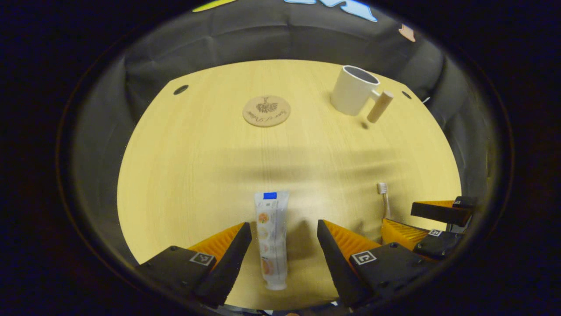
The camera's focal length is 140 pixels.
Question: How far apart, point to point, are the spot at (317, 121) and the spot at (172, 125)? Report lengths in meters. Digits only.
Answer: 0.315

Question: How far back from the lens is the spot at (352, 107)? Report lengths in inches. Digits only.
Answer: 9.6

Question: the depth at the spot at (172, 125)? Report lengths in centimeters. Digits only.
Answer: 24.0

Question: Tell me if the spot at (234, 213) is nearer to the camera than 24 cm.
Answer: yes

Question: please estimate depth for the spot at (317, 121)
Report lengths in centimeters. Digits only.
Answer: 24.8

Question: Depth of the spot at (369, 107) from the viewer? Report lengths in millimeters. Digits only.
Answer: 284

